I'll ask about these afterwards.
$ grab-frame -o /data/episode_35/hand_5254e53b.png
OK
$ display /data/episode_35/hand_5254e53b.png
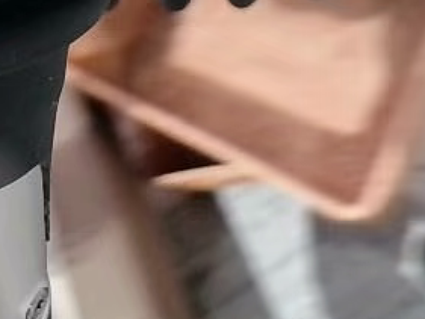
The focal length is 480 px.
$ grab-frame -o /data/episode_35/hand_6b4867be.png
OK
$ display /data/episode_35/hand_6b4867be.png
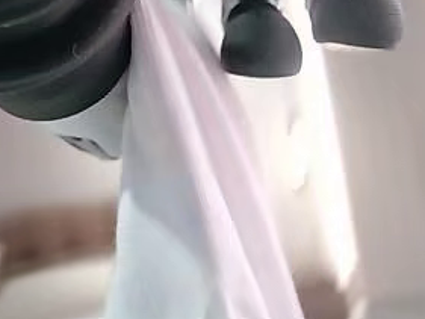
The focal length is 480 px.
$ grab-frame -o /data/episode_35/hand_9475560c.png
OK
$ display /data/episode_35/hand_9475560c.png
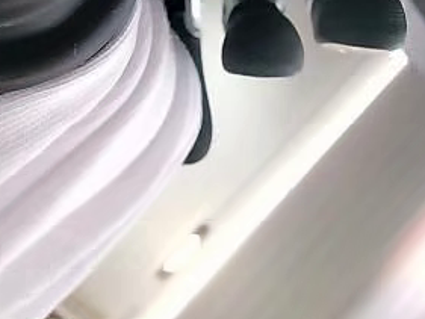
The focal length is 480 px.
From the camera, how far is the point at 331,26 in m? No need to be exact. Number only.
0.13

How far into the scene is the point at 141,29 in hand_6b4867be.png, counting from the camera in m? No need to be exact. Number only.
0.09

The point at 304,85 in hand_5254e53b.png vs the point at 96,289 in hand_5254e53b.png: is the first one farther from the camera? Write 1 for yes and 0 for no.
1

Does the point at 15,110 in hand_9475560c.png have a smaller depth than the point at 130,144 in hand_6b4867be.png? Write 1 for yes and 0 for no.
1

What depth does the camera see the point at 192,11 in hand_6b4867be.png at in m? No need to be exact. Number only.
0.10

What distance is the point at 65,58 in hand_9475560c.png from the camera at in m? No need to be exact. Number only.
0.07

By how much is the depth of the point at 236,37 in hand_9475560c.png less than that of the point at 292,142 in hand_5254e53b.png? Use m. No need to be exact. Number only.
0.37

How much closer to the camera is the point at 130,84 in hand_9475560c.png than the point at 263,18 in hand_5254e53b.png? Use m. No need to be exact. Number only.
0.44

